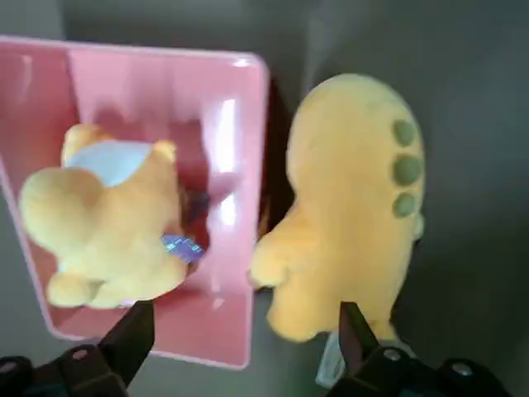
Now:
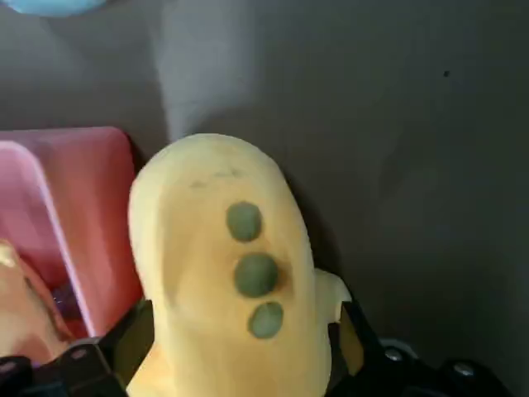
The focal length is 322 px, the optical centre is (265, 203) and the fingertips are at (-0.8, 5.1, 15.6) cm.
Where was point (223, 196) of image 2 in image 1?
[390, 114]
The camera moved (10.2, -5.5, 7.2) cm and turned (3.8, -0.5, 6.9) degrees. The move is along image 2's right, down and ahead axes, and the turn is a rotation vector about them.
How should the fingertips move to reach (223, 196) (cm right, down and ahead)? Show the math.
Match in image 1: (390, 114)
Lens distortion: small
Without the rotation = (390, 114) rotated by (-3.8, 0.5, -6.9) degrees = (381, 122)
Disparity in x = 381 - 223 = 158 px
Pixels from centre = 381 - 265 = 116 px
Depth = (focal length · move right - pixels from centre · move ahead) / disparity = (322 · 10.2 - 116 · 7.2) / 158 = (3284.4 - 835.2) / 158 = 2449.2 / 158 = 15.5 cm
Right of the camera = (x - centre x) · depth / focal length = (223 - 265) · 15.5 / 322 = -2.0 cm
Down from the camera = (y - centre y) · depth / focal length = (196 - 203) · 15.5 / 322 = -0.3 cm
From the fingertips = (right, down, depth) - fingertips = (-2.0, -0.3, 15.5) - (-0.8, 5.1, 15.6) = (-1.2, -5.4, -0.1) cm
Between the fingers? no
